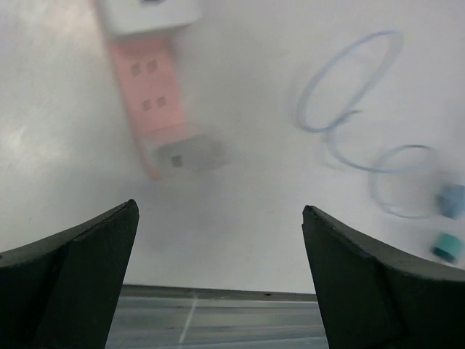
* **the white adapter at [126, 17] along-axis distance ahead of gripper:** 9 centimetres.
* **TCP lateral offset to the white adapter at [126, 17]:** 6 centimetres left.
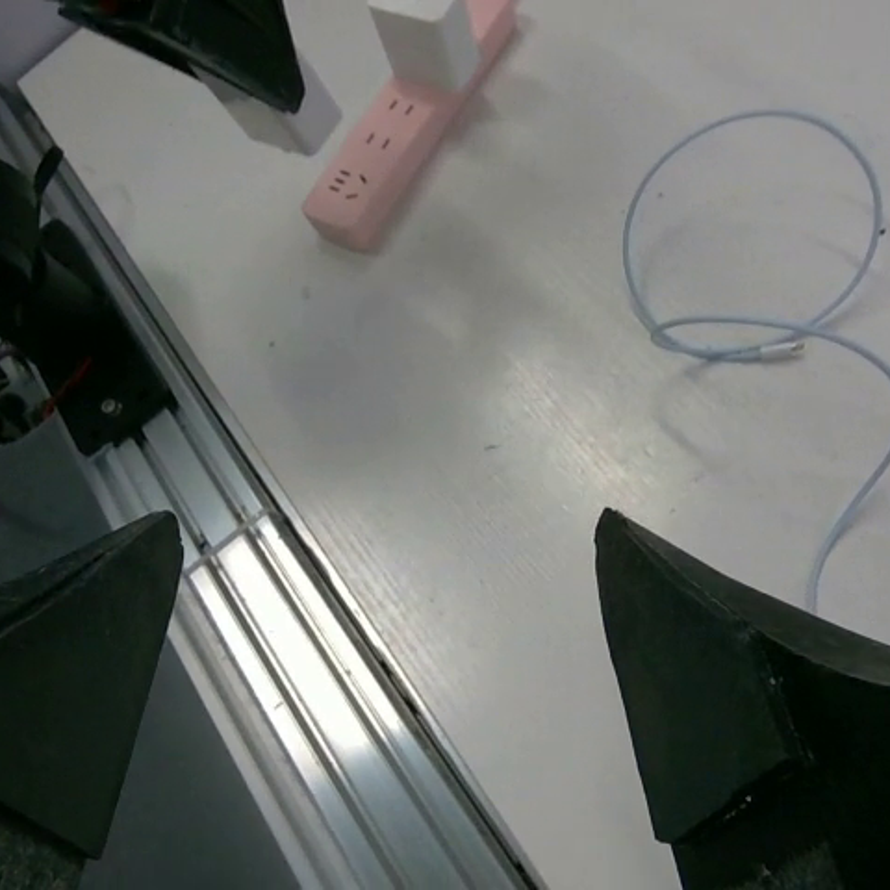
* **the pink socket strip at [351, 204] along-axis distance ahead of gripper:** 32 centimetres.
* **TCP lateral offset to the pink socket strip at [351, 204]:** 3 centimetres left.
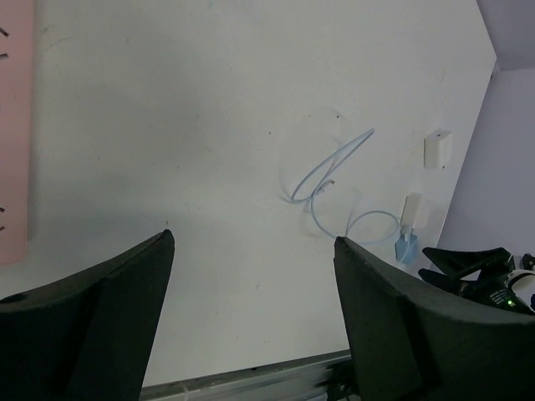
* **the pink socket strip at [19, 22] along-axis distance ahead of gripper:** 11 centimetres.
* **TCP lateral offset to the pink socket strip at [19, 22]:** 13 centimetres left.
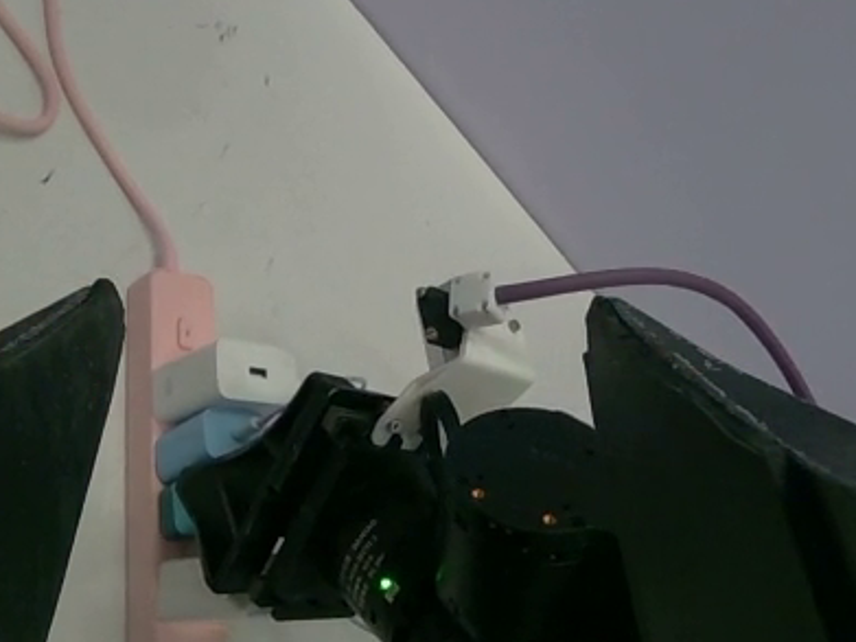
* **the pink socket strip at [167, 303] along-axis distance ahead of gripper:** 18 centimetres.
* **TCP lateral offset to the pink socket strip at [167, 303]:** 12 centimetres left.
